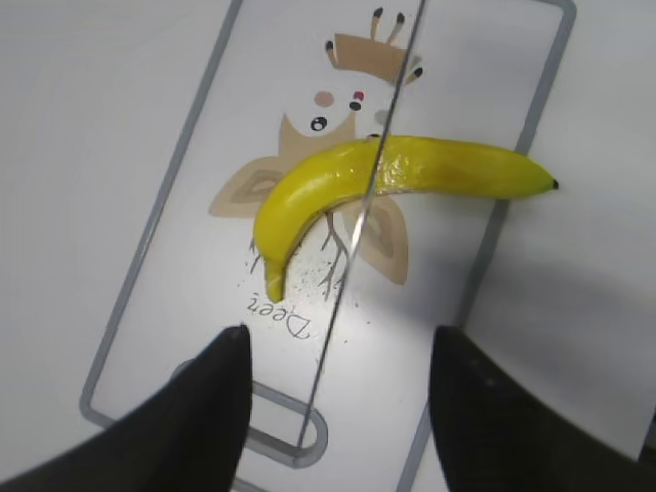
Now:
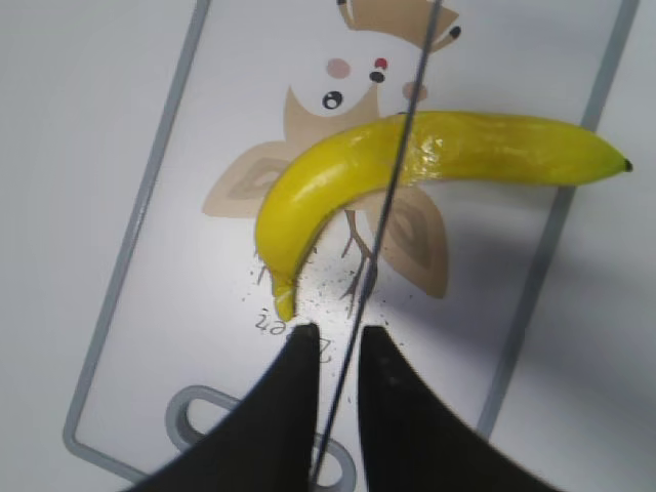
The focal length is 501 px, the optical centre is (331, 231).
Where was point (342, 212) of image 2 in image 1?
[323, 214]
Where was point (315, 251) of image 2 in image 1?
[300, 245]
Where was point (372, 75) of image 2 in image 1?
[351, 104]
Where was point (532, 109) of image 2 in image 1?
[477, 137]
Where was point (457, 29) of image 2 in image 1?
[420, 69]
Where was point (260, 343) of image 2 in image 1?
[251, 322]
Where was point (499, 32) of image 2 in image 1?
[453, 76]
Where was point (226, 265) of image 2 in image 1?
[226, 257]
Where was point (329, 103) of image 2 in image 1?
[316, 126]
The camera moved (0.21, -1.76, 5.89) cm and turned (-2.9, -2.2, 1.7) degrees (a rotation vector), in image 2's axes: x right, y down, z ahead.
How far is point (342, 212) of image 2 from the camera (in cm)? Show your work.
Same point in image 1: (323, 214)
Lens distortion: small
Without the rotation = (323, 214) rotated by (2.9, 2.2, -1.7) degrees = (341, 189)
Disparity in y = 189 − 212 = -23 px
Pixels from centre = 189 − 231 = -42 px
Depth = (focal length × move down − pixels from centre × move ahead) / disparity = (501 × (-1.76) − (-42) × 5.89) / (-23) = (-881.76 − (-247.38)) / (-23) = -634.38 / (-23) = 27.6 cm
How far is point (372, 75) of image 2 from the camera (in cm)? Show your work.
Same point in image 1: (351, 104)
Lens distortion: small
Without the rotation = (351, 104) rotated by (2.9, 2.2, -1.7) degrees = (367, 75)
Disparity in x = 367 − 372 = -5 px, too small to triangulate
Depth by eye ≈ 26.8 cm
